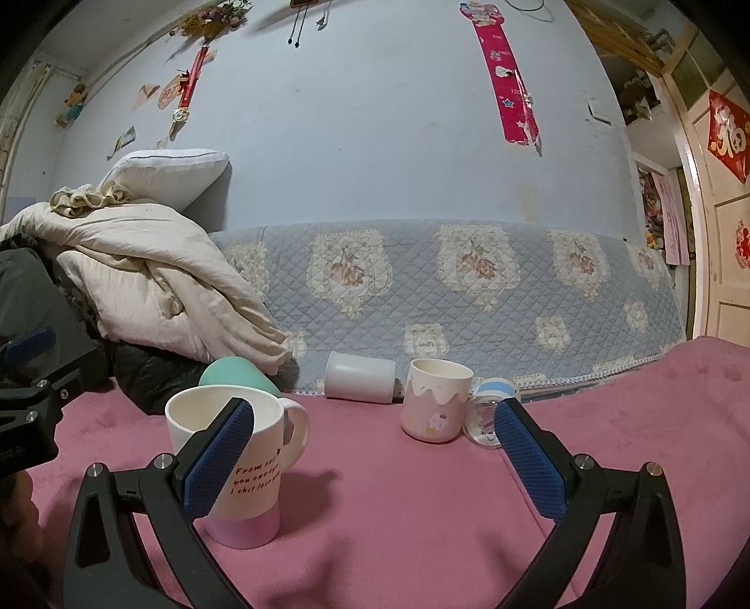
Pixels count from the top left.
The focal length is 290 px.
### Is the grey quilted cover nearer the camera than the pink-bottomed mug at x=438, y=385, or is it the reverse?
The pink-bottomed mug

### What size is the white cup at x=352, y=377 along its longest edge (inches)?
4.2 in

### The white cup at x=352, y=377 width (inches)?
2.7 in

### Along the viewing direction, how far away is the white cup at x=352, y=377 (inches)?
16.9 in

